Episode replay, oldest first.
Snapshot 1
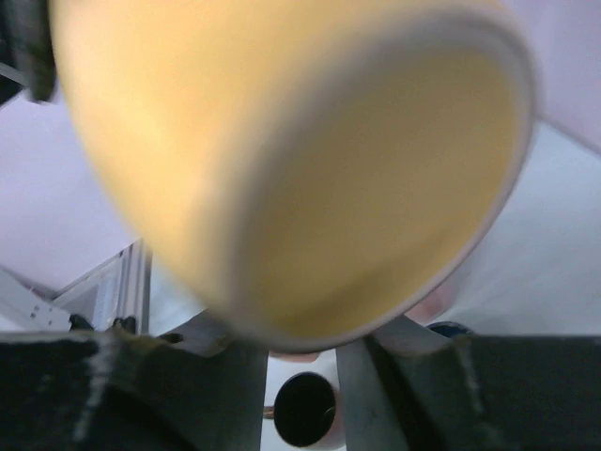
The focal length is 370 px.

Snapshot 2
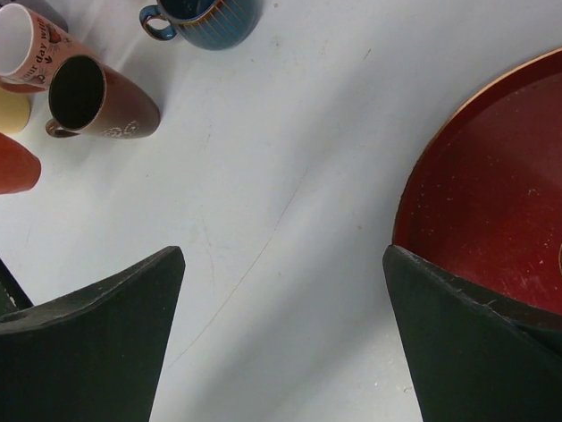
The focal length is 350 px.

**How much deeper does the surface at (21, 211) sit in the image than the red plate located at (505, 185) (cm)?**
18.9 cm

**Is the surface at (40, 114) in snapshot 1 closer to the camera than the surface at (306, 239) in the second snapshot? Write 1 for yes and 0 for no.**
0

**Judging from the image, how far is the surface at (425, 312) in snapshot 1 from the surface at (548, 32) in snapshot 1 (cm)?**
36.5 cm

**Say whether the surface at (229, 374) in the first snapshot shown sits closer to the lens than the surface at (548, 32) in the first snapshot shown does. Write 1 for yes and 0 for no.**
1

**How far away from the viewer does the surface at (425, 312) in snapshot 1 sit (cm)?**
41.7 cm

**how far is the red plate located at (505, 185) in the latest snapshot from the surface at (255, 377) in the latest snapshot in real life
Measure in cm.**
27.5 cm

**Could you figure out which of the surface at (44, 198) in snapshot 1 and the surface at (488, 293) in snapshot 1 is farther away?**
the surface at (44, 198) in snapshot 1

